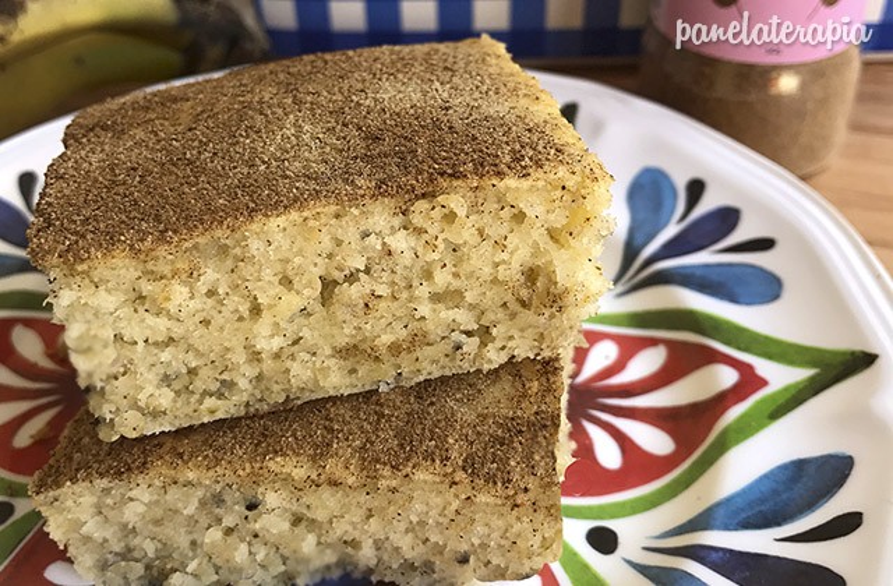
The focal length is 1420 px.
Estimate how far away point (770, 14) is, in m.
0.242
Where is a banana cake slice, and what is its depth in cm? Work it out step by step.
Pixel: (318, 233)
Edge pixels: (50, 279), (607, 183)
Size in the image = √((607 - 50)² + (279 - 183)²) = 565 px
True size ≈ 8.0 cm
Depth = focal length × true size / size in the image = 1420 × 8.0 / 565 = 20.1 cm
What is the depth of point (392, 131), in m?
0.205
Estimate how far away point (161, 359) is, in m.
0.198
